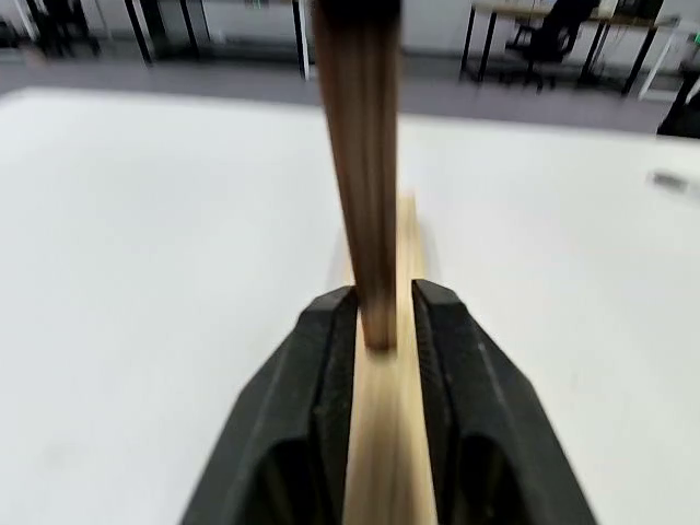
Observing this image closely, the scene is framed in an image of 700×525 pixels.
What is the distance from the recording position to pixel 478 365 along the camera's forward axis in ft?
0.197

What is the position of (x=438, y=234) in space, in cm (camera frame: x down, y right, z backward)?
(-3.4, 6.1, -25.1)

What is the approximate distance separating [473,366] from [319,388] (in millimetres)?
28

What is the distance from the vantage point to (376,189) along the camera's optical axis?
0.217 ft

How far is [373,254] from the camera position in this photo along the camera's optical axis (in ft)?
0.267

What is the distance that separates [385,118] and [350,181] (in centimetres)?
1.3

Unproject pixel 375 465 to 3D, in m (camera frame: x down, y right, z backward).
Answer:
(0.064, 0.006, -0.114)

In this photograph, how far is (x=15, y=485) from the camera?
119 mm

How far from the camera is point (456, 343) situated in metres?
0.064

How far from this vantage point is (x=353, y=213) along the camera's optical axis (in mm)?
71

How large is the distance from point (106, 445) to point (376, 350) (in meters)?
0.116

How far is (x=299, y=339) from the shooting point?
0.066m

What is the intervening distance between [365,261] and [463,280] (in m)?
0.149

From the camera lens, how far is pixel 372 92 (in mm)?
53

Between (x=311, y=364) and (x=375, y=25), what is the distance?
0.178 ft

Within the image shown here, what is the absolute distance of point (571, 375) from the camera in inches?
6.62

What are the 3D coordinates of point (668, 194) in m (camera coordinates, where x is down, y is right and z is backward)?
(-0.085, 0.309, -0.326)
